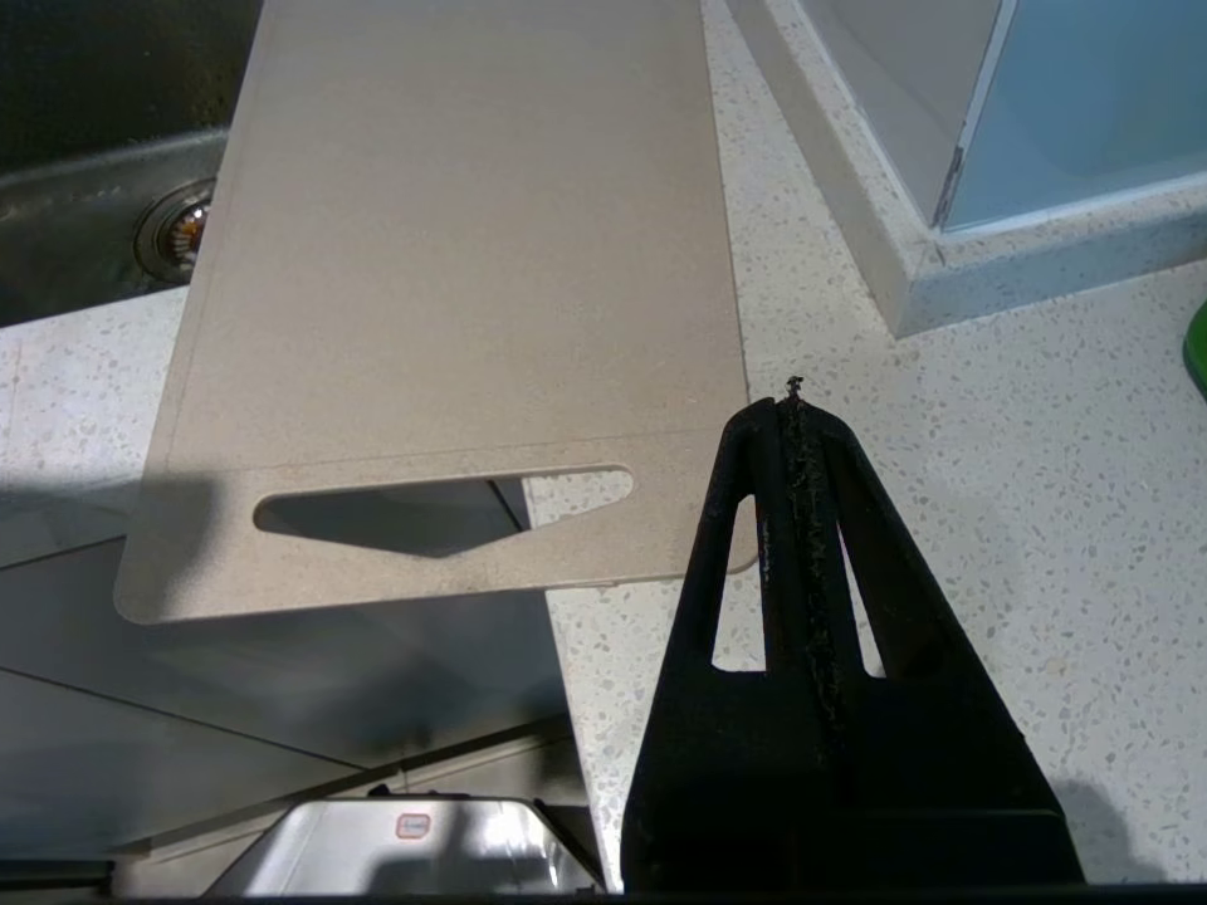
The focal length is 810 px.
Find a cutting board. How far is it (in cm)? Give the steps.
Position in the image: (462, 322)
Edge pixels: (185, 311), (736, 311)
Span in the image = 736 − 185 = 551 px
Physical span ≈ 24.9 cm
Distance = focal length × physical span / span in the image = 810 × 24.9 / 551 = 36.6 cm
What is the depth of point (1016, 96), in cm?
26.8
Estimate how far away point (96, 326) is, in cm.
37.1
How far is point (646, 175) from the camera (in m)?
0.390
